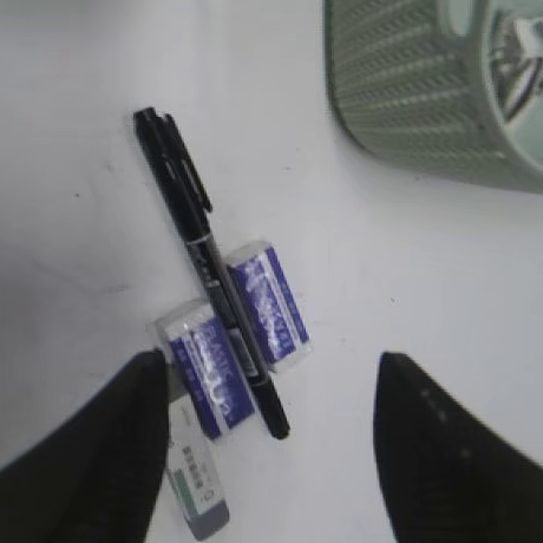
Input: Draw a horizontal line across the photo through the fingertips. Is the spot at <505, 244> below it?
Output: No.
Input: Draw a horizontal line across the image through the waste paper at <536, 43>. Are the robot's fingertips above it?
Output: No.
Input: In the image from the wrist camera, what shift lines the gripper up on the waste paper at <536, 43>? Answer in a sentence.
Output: The end effector points straight at the waste paper at <536, 43> after shifting 12.8 centimetres to the right and 6.2 centimetres up.
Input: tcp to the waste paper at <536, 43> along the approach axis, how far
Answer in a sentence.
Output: The along-axis distance from the fingertips to the waste paper at <536, 43> works out to 19.4 centimetres.
